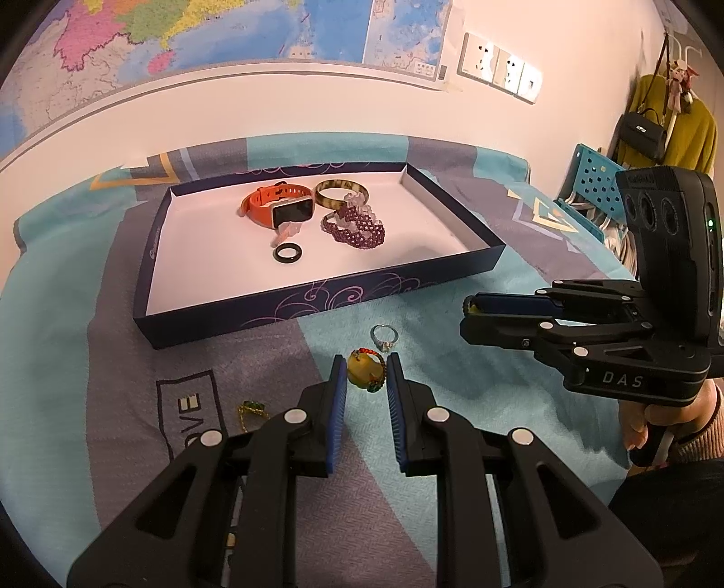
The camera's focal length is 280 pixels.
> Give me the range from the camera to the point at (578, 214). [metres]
about 0.689 m
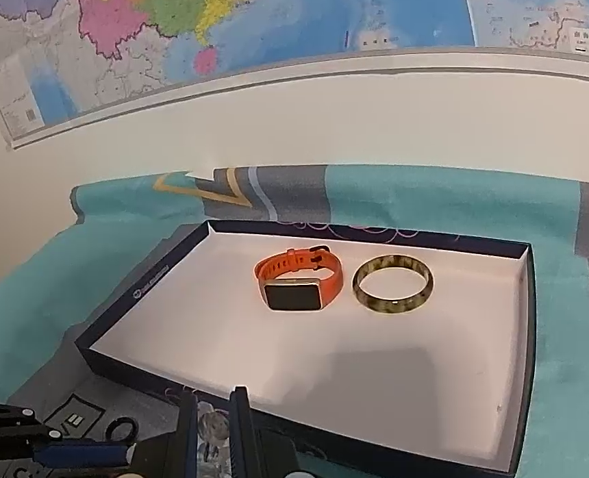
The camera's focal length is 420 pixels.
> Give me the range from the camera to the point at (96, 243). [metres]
about 0.507 m
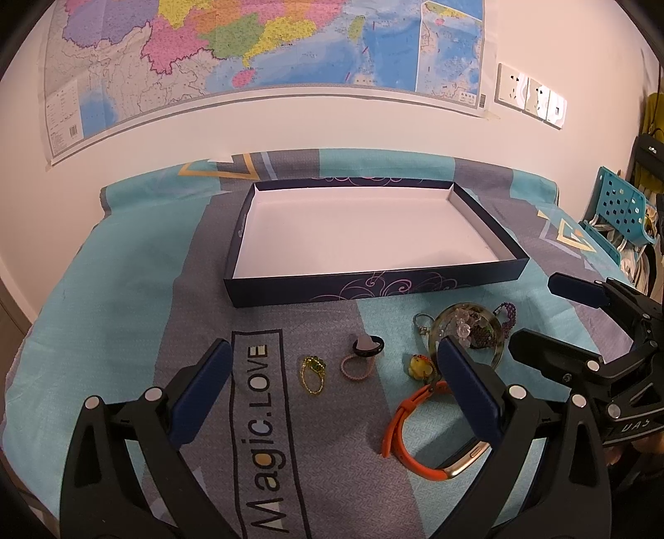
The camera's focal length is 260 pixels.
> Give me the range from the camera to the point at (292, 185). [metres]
about 0.326 m
